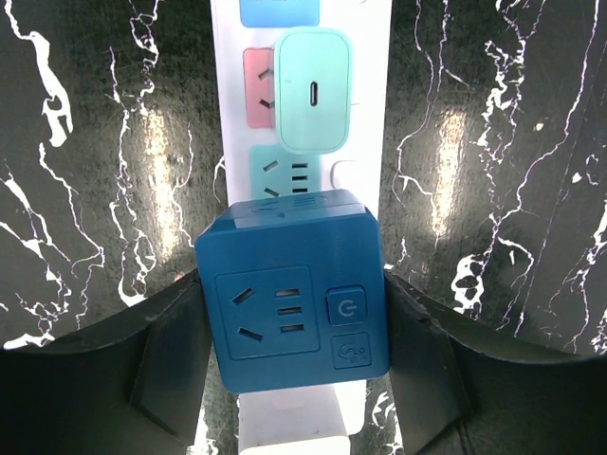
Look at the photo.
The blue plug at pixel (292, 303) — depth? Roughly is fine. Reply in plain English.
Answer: Approximately 0.12 m.
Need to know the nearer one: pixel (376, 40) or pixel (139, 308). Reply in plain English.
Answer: Looks like pixel (139, 308).
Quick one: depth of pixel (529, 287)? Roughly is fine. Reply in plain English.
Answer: That's 0.27 m.
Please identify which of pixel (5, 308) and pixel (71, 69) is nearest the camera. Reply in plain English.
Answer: Pretty sure it's pixel (71, 69).
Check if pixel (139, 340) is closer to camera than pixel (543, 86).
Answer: yes
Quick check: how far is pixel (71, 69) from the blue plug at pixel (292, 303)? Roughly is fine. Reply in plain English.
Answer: Straight line: 0.16 m.
